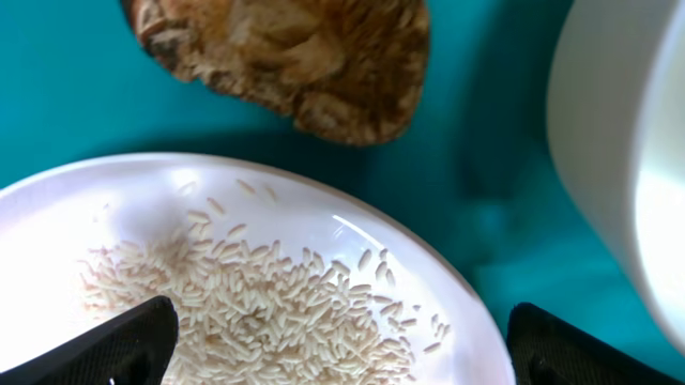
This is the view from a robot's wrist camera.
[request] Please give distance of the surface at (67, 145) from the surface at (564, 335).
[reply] 140 millimetres
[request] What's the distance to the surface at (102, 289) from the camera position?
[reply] 109 millimetres
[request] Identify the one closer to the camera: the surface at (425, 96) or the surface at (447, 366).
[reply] the surface at (425, 96)
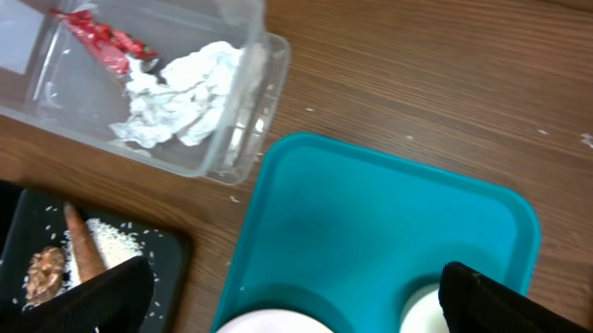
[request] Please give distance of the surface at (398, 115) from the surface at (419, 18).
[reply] 120 millimetres
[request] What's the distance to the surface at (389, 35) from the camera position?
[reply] 358 millimetres
